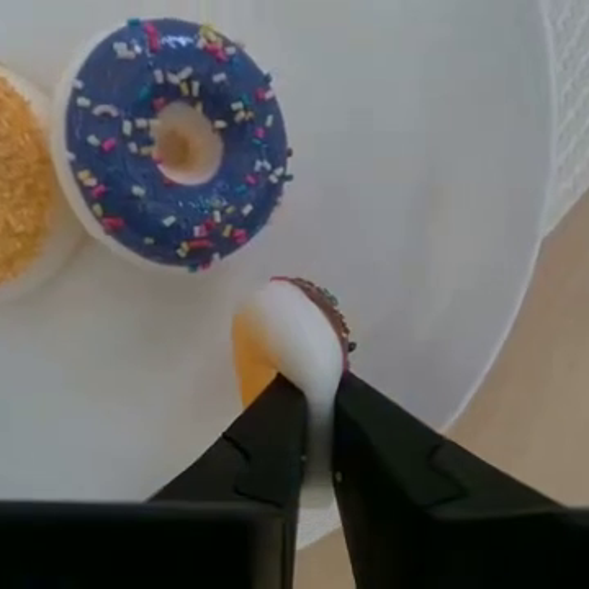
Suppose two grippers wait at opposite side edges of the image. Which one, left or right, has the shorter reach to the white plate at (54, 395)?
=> left
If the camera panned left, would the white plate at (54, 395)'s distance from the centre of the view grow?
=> no
